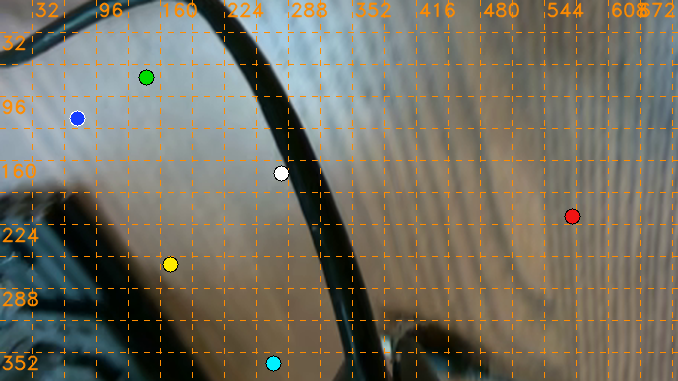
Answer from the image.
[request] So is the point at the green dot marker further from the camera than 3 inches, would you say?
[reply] yes
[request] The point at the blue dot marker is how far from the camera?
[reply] The point at the blue dot marker sits about 8 inches away.
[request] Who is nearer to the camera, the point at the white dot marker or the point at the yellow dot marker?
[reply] Closer: the point at the white dot marker
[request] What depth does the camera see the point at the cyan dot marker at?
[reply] It's 10 inches away.
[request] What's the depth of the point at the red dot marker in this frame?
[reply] Depth: 5 inches.
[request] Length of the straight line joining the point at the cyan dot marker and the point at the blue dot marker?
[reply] Around 6 inches, point to point.
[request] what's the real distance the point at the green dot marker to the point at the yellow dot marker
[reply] They're about 4 inches apart.
